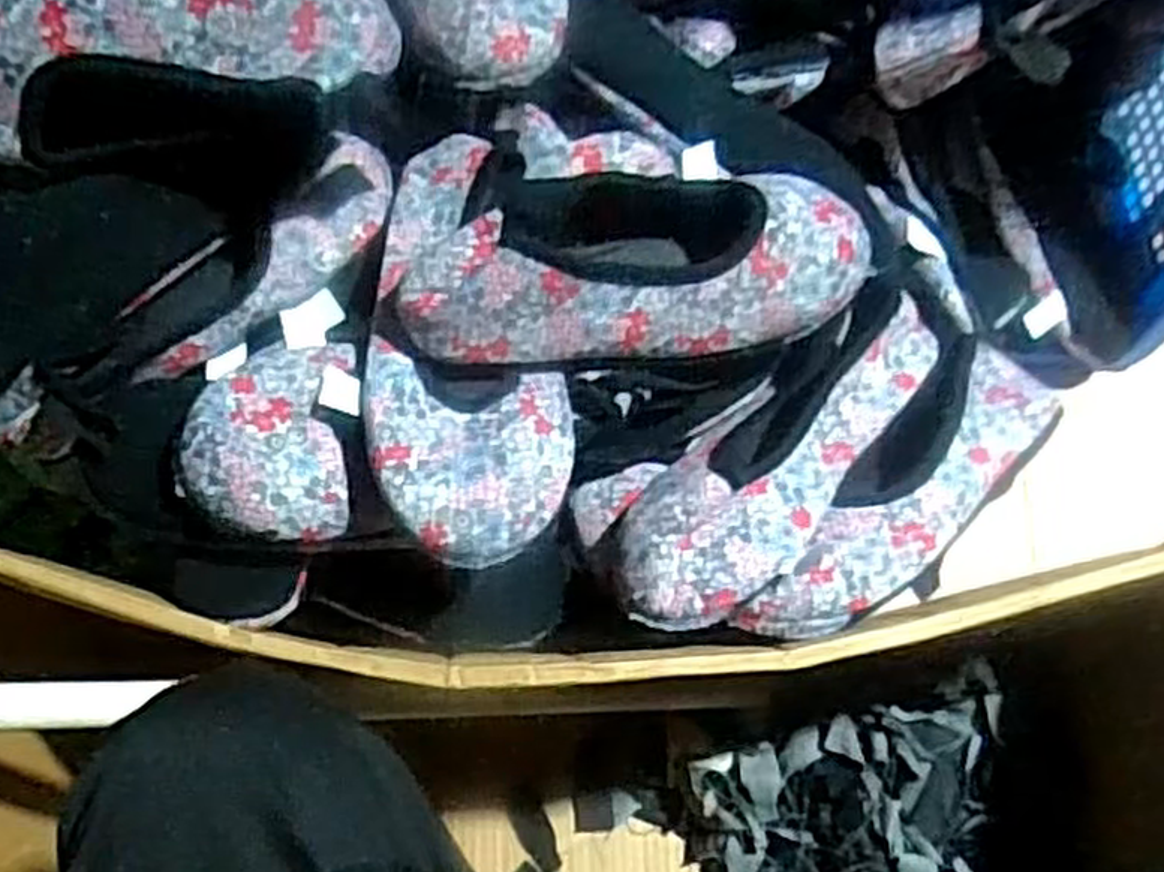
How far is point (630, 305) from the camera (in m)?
0.533
